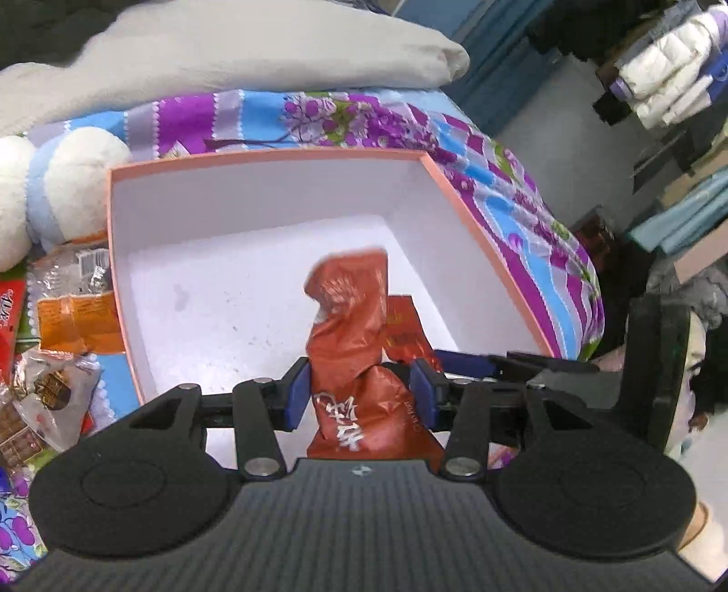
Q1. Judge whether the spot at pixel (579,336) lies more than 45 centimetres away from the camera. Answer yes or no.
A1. yes

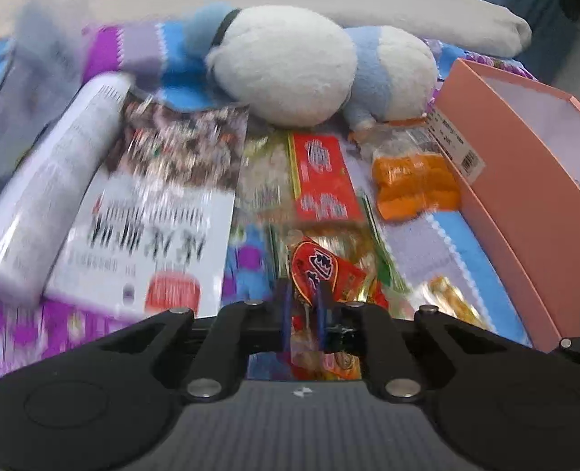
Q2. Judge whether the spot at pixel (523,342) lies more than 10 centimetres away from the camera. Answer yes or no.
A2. yes

